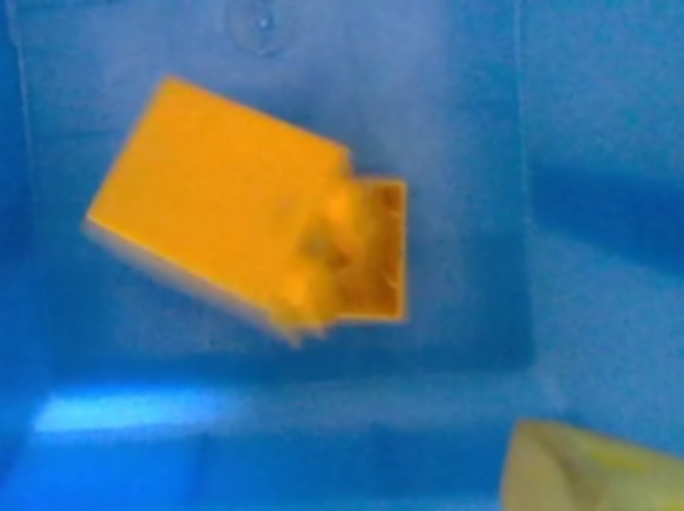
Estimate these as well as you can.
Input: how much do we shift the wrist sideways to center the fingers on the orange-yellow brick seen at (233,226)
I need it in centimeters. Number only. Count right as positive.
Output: -0.3
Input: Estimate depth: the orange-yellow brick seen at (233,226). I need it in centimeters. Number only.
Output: 15.6
